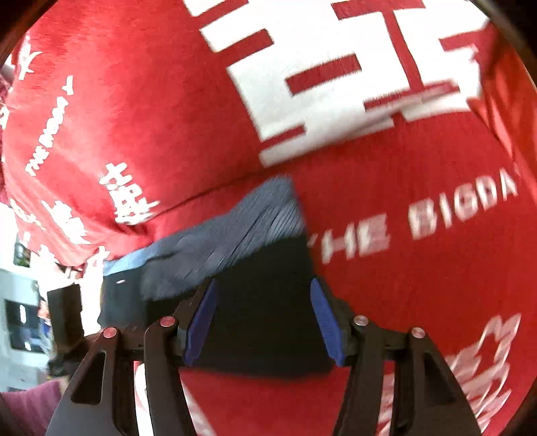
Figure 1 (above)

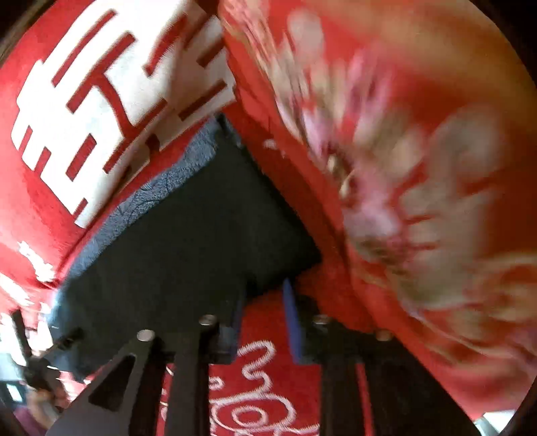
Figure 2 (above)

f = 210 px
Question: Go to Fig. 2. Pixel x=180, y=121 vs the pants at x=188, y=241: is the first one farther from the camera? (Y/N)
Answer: Y

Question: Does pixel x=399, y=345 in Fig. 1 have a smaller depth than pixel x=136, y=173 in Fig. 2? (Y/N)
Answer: Y

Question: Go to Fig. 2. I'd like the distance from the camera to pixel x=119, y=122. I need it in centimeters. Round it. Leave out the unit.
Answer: 16

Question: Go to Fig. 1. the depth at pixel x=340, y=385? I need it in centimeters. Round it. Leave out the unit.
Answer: 13

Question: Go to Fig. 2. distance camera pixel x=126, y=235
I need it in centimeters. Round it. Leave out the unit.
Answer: 18

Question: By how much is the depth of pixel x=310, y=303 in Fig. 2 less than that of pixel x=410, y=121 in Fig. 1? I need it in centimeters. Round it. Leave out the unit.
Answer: 8

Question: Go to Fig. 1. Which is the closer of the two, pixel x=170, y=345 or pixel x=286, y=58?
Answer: pixel x=170, y=345

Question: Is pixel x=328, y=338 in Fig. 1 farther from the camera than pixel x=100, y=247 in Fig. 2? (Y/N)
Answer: N

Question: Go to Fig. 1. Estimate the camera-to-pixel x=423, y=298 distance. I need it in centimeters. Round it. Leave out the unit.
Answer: 12

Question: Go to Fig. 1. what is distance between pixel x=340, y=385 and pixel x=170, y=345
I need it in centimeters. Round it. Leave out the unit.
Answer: 15

